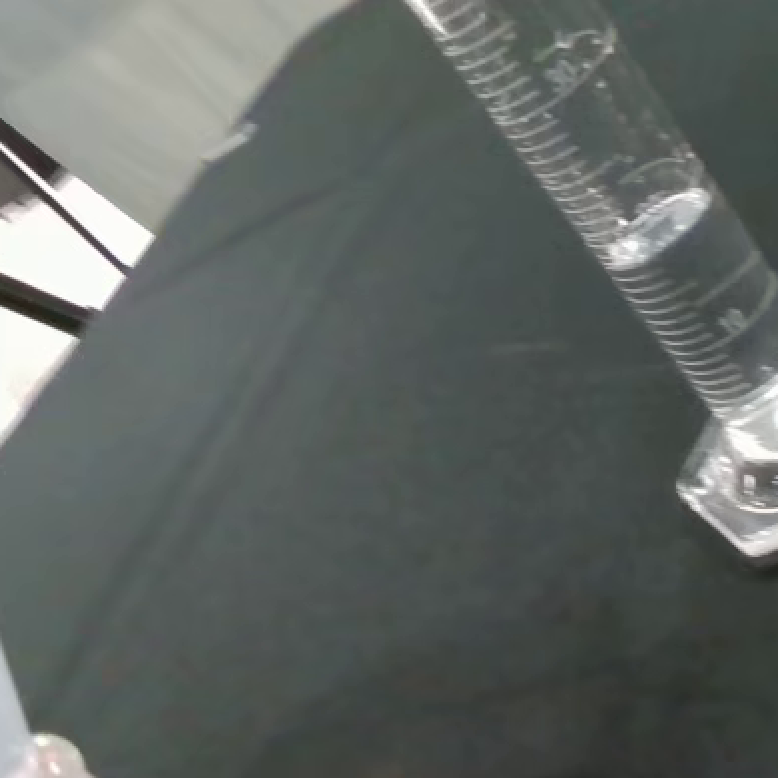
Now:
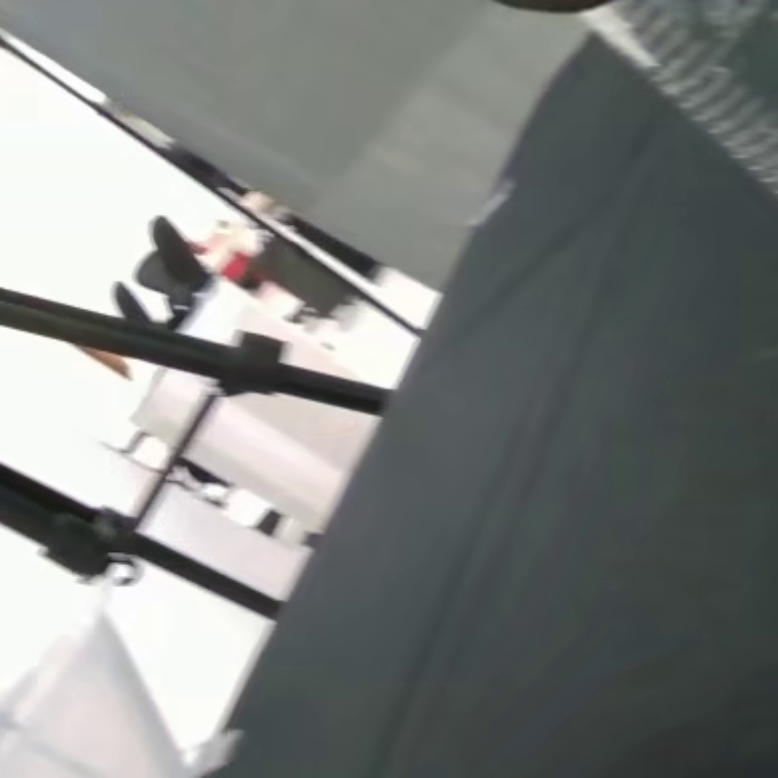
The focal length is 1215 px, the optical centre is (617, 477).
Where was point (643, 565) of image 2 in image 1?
[371, 522]
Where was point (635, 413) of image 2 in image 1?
[375, 381]
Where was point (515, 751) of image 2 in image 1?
[219, 680]
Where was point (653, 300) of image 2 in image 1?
[403, 277]
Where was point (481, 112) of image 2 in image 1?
[216, 40]
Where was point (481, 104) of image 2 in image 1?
[217, 32]
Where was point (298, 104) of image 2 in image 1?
out of view
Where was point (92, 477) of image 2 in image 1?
out of view
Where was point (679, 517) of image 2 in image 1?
[411, 483]
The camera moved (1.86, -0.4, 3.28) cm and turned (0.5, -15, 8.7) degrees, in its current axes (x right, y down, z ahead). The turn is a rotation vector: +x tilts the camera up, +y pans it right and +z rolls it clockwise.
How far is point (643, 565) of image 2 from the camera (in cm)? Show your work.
Same point in image 1: (371, 522)
Lens distortion: small
Corrected for the turn = (371, 522) rotated by (-0.5, 15, -8.7) degrees = (701, 544)
Parallax in x = 701 - 643 = 58 px
Pixels from centre = 701 - 617 = 84 px
Depth = (focal length * move right - pixels from centre * move ahead) / parallax = (1215 * 1.86 - 84 * 3.28) / 58 = (2259.9 - 275.52) / 58 = 1984.38 / 58 = 34.2 cm
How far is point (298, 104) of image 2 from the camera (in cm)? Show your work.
Same point in image 1: out of view, so can't triangulate
Depth ~ 200.9 cm
